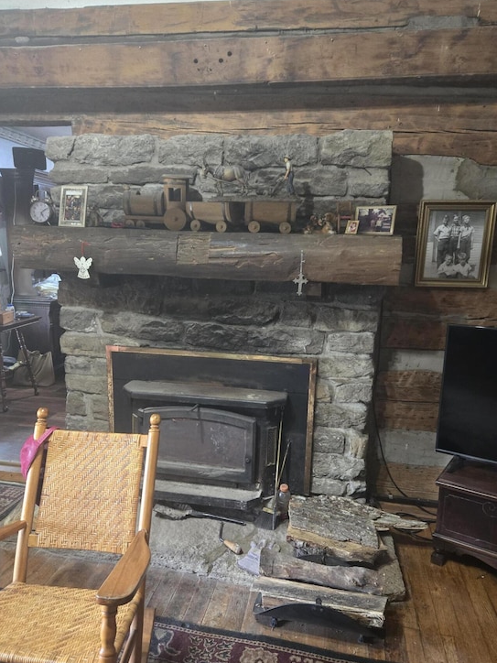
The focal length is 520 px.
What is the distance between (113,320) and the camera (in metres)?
2.71

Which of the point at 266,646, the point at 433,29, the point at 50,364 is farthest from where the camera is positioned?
the point at 50,364

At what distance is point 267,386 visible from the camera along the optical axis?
2.59 meters

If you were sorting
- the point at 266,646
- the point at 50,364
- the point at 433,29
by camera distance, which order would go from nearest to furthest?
1. the point at 266,646
2. the point at 433,29
3. the point at 50,364

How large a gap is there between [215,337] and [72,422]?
95 cm

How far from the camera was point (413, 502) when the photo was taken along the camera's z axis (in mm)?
2807

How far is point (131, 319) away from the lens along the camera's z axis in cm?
269

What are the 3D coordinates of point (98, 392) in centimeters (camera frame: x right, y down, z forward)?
(-81, 33, 278)

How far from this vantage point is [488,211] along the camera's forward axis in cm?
255

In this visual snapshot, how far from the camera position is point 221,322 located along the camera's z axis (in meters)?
2.61

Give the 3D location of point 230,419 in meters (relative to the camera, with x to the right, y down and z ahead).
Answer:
(-0.09, 0.43, 2.52)

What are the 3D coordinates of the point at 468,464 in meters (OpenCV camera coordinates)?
(1.03, 0.63, 2.45)

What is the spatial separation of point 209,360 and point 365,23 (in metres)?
1.68

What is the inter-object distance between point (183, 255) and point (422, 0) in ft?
4.93

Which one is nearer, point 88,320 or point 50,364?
point 88,320

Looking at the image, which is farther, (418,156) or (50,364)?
(50,364)

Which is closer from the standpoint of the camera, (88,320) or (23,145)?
(88,320)

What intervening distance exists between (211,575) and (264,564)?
0.98 feet

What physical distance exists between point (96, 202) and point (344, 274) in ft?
4.28

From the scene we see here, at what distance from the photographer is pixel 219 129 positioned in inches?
103

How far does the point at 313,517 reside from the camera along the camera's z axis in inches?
89.1

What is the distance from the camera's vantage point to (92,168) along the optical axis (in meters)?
2.62

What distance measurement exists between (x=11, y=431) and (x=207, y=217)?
7.72 feet
